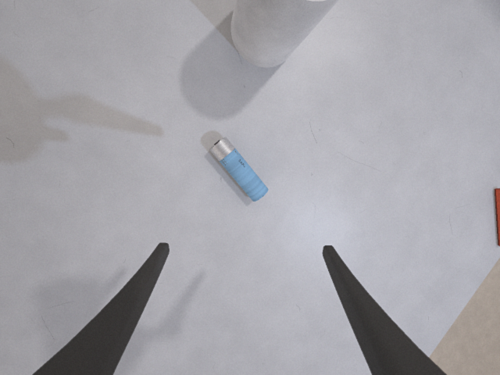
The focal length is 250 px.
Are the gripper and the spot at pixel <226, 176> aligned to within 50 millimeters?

yes

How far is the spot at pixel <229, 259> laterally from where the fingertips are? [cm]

2 centimeters left, roughly.

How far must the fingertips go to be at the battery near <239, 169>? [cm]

I'd put it at 13 centimeters.

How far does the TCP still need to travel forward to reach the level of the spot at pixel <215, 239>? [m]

0.12 meters along the approach axis.

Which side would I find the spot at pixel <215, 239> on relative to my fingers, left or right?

My answer: left.

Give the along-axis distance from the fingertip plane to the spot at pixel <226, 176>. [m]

Looks like 0.14 meters.

